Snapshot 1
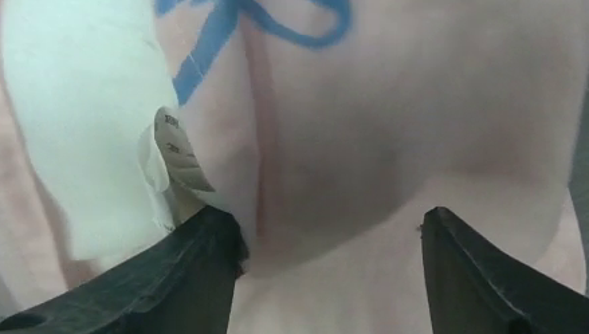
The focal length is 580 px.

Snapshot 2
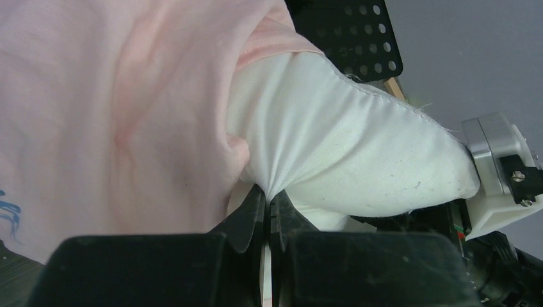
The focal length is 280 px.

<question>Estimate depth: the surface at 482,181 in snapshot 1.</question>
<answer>The camera is separated from the surface at 482,181 in snapshot 1 by 17.5cm.</answer>
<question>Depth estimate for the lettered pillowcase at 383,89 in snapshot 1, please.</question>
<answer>The camera sees the lettered pillowcase at 383,89 in snapshot 1 at a depth of 14.2cm.</answer>
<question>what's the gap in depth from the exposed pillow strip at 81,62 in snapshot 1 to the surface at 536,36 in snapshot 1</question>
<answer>The distance from the camera to the surface at 536,36 in snapshot 1 exceeds that to the exposed pillow strip at 81,62 in snapshot 1 by 2.1cm.</answer>
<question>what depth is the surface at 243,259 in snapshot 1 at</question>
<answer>The camera sees the surface at 243,259 in snapshot 1 at a depth of 15.4cm.</answer>
